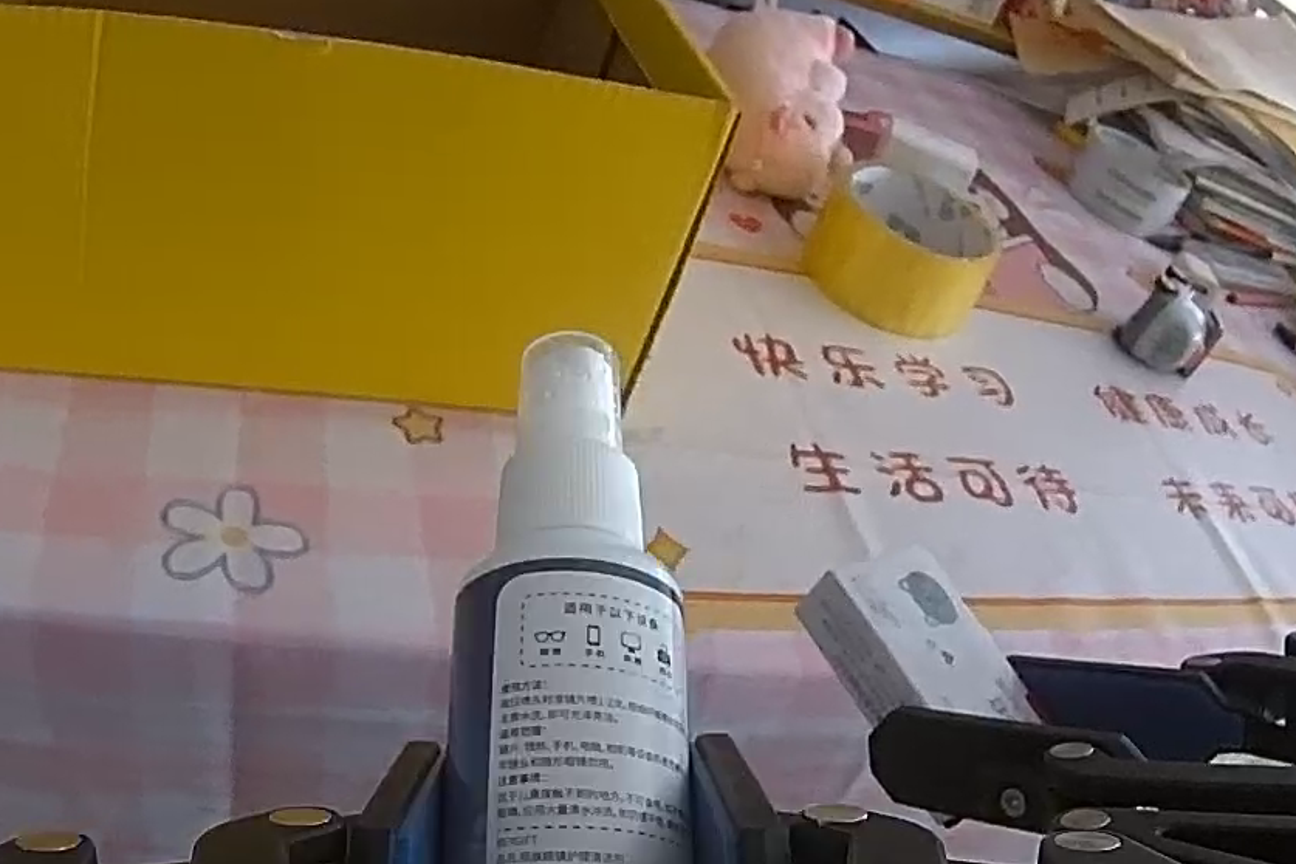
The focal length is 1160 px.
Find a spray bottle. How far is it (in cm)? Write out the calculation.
Pixel: (575, 765)
Edge pixels: (449, 708), (689, 705)
Apparent size = √((689 - 449)² + (708 - 705)²) = 240 px
Real size ≈ 2.9 cm
Depth = focal length × real size / apparent size = 1160 × 2.9 / 240 = 14.0 cm
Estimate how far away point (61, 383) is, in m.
0.31
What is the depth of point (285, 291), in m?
0.31
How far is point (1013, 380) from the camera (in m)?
0.48
